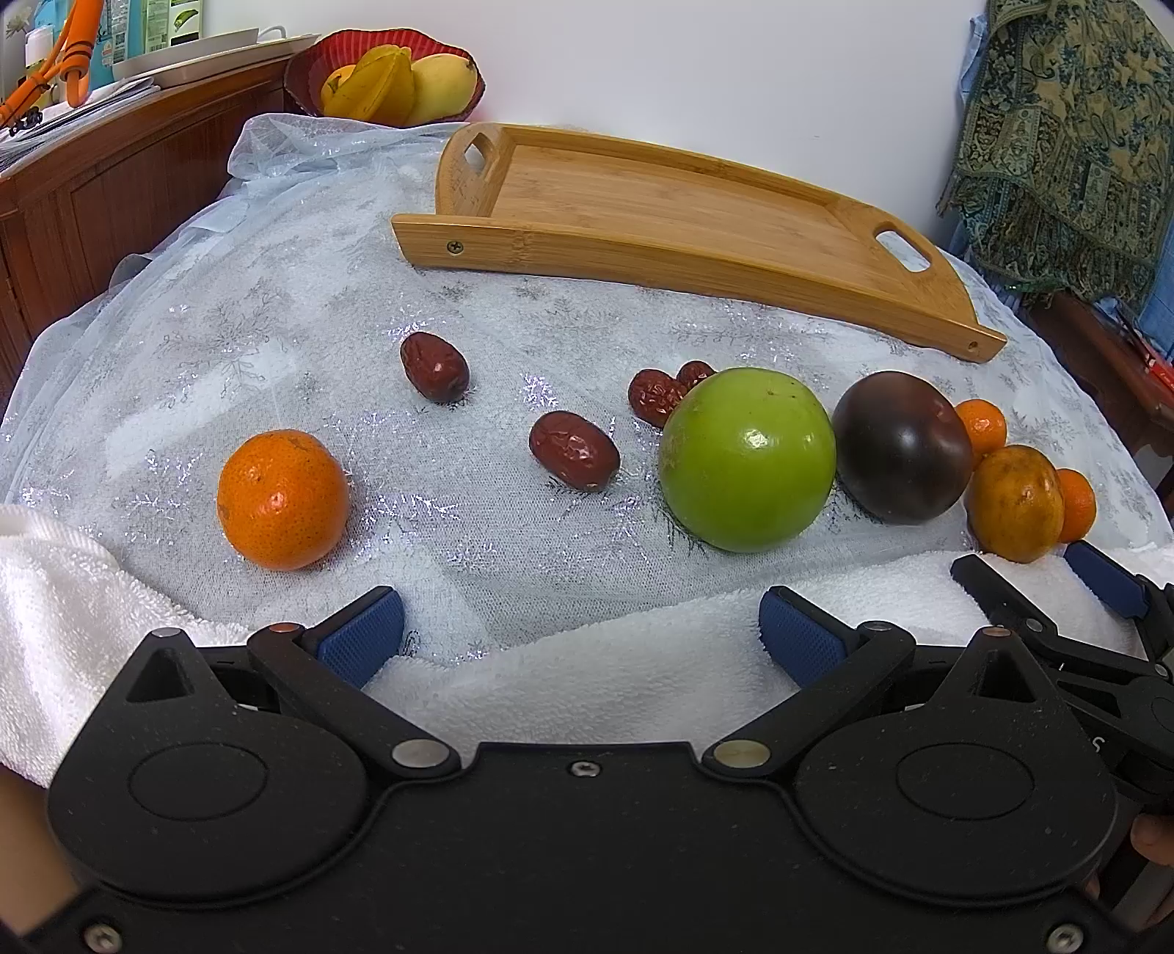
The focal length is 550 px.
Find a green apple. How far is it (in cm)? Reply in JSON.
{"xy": [748, 445], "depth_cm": 15.1}
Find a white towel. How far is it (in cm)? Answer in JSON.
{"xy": [687, 671], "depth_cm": 13.2}
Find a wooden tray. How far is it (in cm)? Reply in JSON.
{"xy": [532, 200], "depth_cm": 31.8}
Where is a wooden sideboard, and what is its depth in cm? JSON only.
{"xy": [181, 137], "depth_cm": 29.0}
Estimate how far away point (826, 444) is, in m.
0.156
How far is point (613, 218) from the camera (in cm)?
31.8
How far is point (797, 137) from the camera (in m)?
0.640
